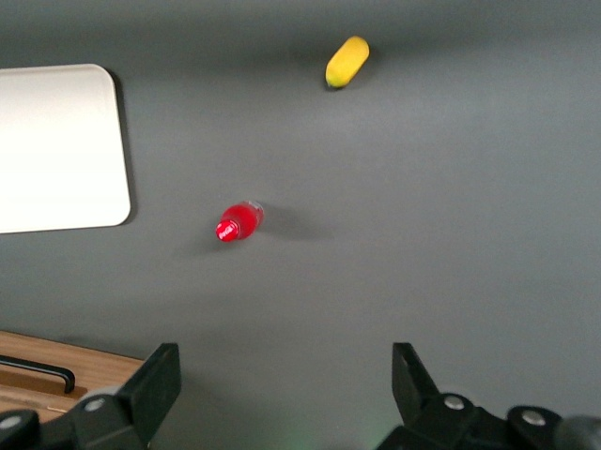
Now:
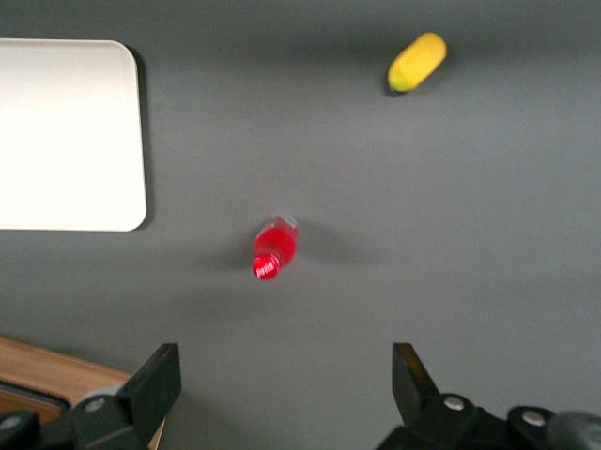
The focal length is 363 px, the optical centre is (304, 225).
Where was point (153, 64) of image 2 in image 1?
[128, 81]
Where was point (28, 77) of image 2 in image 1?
[22, 100]
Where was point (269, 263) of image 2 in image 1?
[231, 229]
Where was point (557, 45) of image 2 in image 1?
[463, 39]
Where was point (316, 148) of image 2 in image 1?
[272, 140]
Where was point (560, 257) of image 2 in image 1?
[492, 217]
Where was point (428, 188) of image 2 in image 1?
[371, 167]
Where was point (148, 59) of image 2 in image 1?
[124, 77]
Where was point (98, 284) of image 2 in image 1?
[92, 276]
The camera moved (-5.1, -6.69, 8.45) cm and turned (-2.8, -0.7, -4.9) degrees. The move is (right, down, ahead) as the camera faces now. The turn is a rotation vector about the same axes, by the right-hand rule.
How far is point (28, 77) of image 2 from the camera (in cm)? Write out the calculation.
In image 1: (22, 100)
Lens distortion: small
Corrected for the turn = (22, 100) rotated by (2.8, 0.7, 4.9) degrees = (36, 57)
Shift in y = 57 − 77 = -20 px
Pixels from centre = 57 − 225 = -168 px
Depth = (focal length × move down − pixels from centre × move ahead) ÷ shift = (363 × (-6.69) − (-168) × 8.45) ÷ (-20) = (-2428.47 − (-1419.6)) ÷ (-20) = -1008.87 ÷ (-20) = 50.4 cm
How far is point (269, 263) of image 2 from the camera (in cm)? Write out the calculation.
In image 1: (231, 229)
Lens distortion: small
Corrected for the turn = (231, 229) rotated by (2.8, 0.7, 4.9) degrees = (236, 205)
Shift in y = 205 − 263 = -58 px
Pixels from centre = 205 − 225 = -20 px
Depth = (focal length × move down − pixels from centre × move ahead) ÷ shift = (363 × (-6.69) − (-20) × 8.45) ÷ (-58) = (-2428.47 − (-169)) ÷ (-58) = -2259.47 ÷ (-58) = 39.0 cm
